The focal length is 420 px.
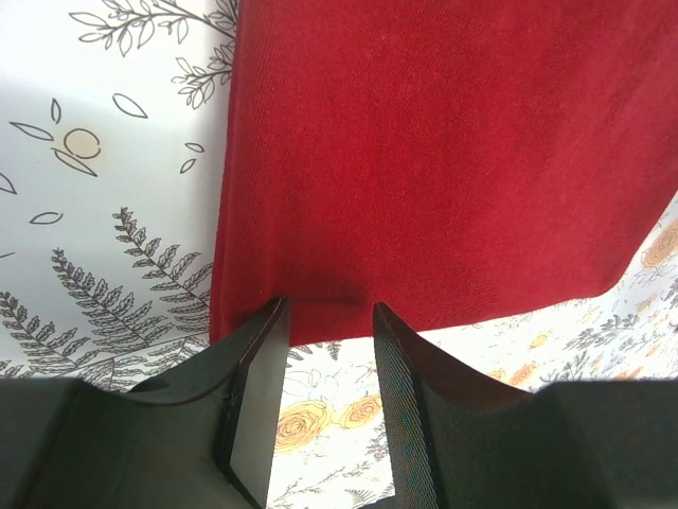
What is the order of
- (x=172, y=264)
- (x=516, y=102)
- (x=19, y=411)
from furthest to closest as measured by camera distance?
(x=516, y=102) > (x=172, y=264) > (x=19, y=411)

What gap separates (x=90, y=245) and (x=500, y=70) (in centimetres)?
13.6

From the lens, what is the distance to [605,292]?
10.78 inches

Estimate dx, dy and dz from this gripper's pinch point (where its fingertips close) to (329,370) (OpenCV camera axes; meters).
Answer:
(0.001, 0.034, 0.042)

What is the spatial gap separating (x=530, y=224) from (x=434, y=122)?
0.277 ft

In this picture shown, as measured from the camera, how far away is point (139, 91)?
9.6 centimetres

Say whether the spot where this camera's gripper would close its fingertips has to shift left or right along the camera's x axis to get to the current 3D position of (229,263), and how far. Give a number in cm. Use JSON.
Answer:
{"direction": "left", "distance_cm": 2.9}

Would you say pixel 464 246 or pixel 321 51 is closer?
pixel 321 51

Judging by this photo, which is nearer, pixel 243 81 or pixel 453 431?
pixel 453 431

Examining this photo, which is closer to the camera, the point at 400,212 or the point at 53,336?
the point at 53,336

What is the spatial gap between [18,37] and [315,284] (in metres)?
0.10

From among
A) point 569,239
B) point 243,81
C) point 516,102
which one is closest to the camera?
point 243,81

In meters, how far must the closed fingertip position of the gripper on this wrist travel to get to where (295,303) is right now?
0.01

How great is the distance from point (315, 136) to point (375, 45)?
0.03m

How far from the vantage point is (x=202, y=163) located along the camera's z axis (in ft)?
0.37

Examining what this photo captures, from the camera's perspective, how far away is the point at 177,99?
0.10m

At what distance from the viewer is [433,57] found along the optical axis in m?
0.12

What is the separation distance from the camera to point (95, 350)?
129 millimetres

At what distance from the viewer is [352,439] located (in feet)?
0.78

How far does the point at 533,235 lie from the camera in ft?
0.65

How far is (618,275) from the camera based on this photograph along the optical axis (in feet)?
0.86

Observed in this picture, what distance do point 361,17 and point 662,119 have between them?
17.1 cm

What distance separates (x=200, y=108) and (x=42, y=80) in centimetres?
3.3

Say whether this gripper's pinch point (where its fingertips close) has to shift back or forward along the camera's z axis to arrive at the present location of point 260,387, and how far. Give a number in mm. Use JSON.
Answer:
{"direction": "back", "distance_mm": 53}

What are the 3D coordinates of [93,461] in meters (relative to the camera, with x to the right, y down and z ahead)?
(-0.021, 0.018, 0.037)

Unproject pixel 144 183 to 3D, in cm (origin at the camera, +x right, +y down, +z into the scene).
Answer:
(-4.9, -1.9, 10.8)

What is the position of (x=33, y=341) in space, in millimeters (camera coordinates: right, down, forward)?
(-85, 24, 118)
